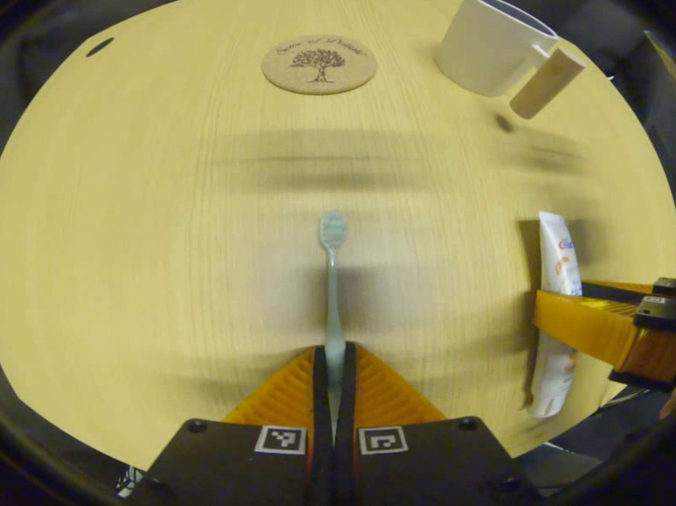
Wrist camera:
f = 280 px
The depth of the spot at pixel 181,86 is 166 millimeters.
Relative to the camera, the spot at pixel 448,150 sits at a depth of 171 millimeters.
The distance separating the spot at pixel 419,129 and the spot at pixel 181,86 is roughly 204 millimeters.
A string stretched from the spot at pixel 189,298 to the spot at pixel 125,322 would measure 58 millimeters.
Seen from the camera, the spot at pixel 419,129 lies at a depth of 172 millimeters.
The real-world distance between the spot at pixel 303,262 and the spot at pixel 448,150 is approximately 133 millimeters.
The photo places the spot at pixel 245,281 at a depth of 149 millimeters.
